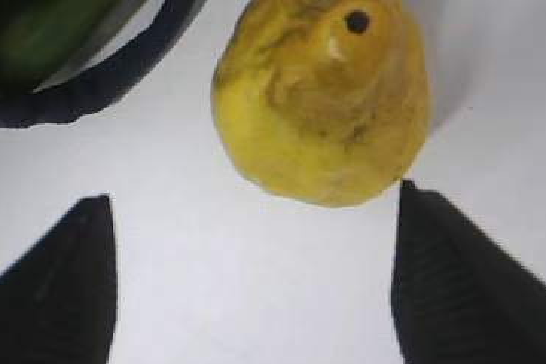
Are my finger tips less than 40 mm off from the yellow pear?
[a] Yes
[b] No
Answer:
[b] No
